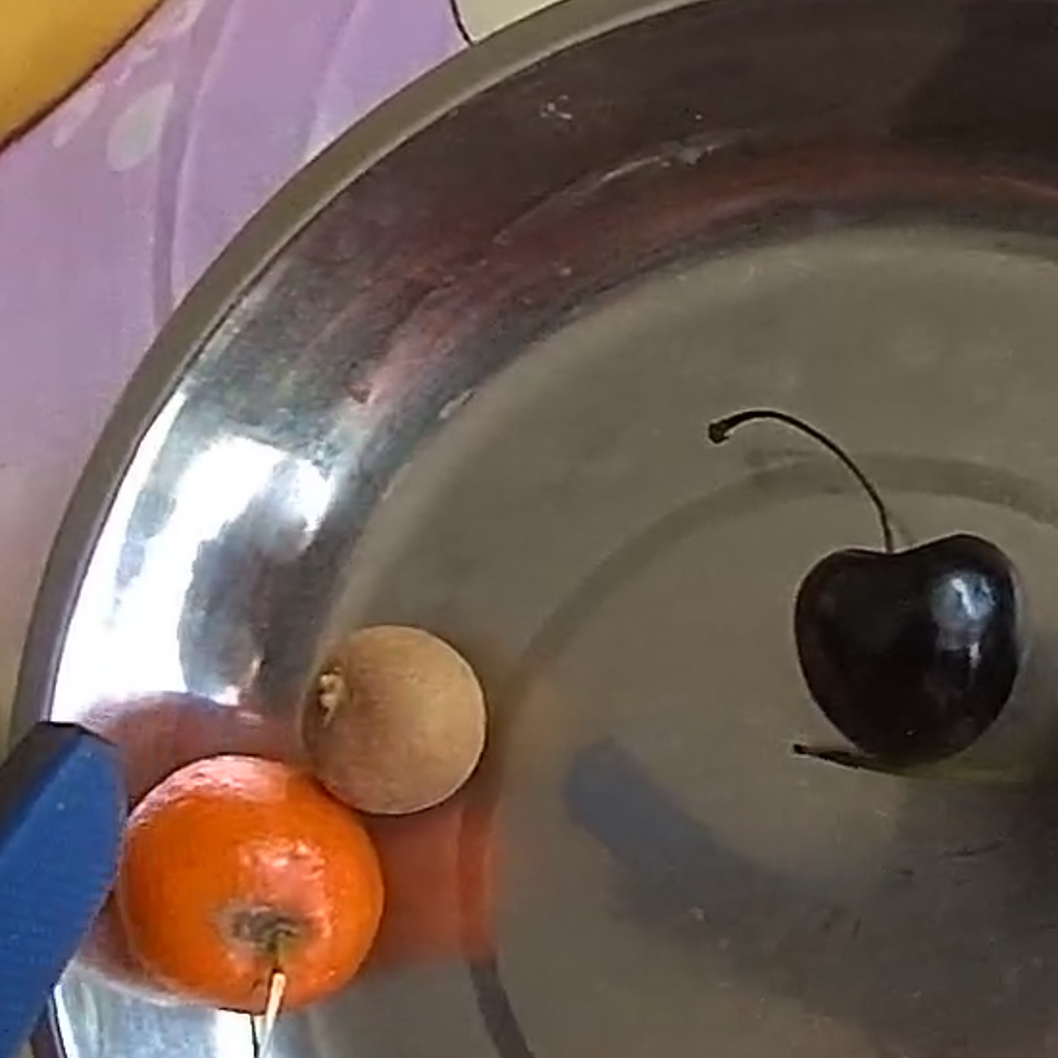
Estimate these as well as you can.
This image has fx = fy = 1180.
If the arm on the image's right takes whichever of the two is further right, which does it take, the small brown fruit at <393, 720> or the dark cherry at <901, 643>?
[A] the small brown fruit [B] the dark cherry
[B]
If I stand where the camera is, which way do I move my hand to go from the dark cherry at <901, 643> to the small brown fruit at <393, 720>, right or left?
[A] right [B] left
[B]
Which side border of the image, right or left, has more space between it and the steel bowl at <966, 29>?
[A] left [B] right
[A]
